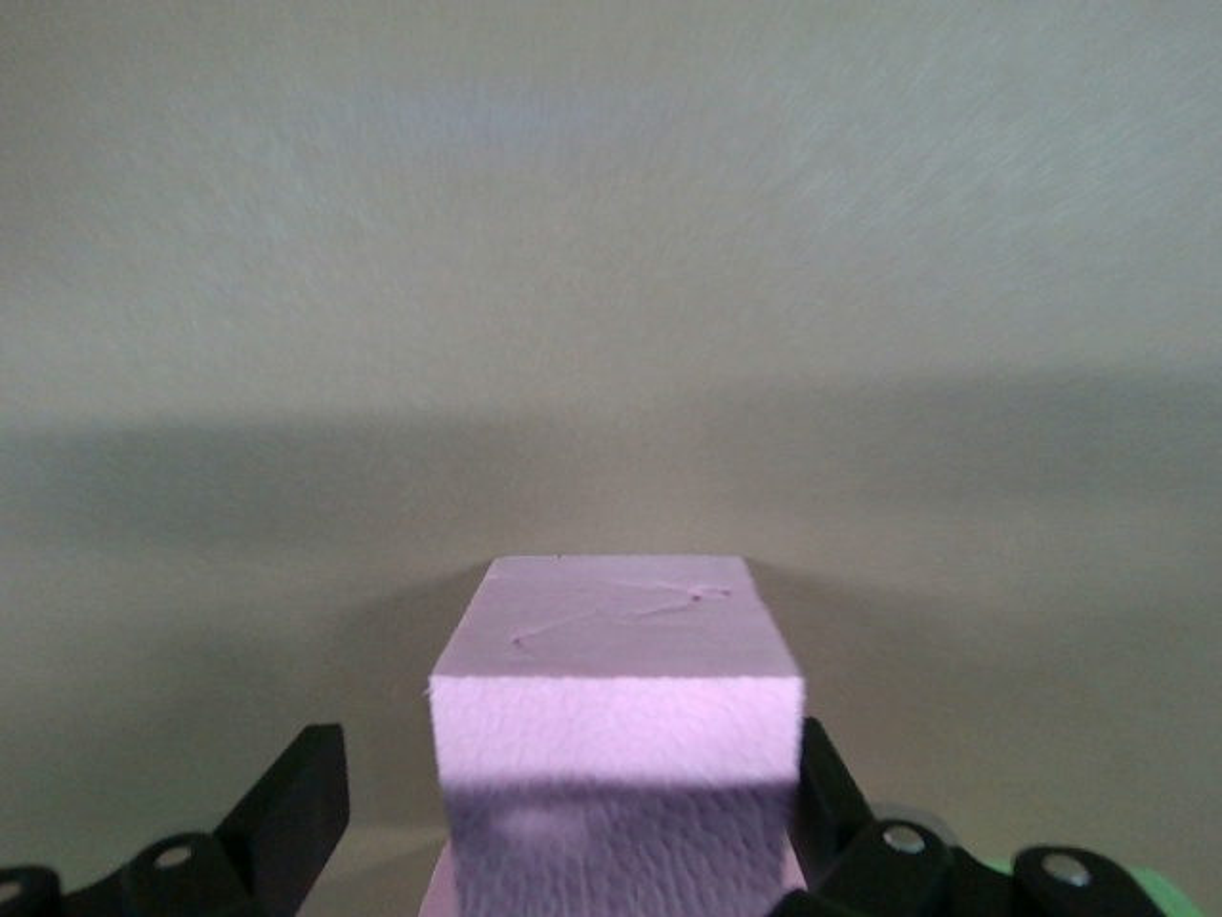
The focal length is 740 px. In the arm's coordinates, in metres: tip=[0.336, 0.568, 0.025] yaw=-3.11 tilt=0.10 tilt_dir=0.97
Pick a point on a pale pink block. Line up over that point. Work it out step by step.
Pale pink block: pixel (611, 717)
Going straight down, the gripper lands at: (566, 730)
Offset right in the picture ≈ 0.012 m
Offset up in the picture ≈ 0.025 m
Picture right, in the arm's axes = (cos(yaw), sin(yaw)) = (cos(-3.11), sin(-3.11)) = (-1.000, -0.032)
Picture up, in the arm's axes = (-sin(yaw), cos(yaw)) = (0.032, -1.000)
Move = offset right × picture right + offset up × picture up = 0.012 × (-1.000, -0.032) + 0.025 × (0.032, -1.000) = (-0.011, -0.025) m
New position = tip + move = (0.336, 0.568) + (-0.011, -0.025) = (0.325, 0.543) m
Length of the move = √((-0.011)² + (-0.025)²) = 0.027 m
Lined up before the move (within 0.02 m)? 0.027 ≥ 0.02, so no
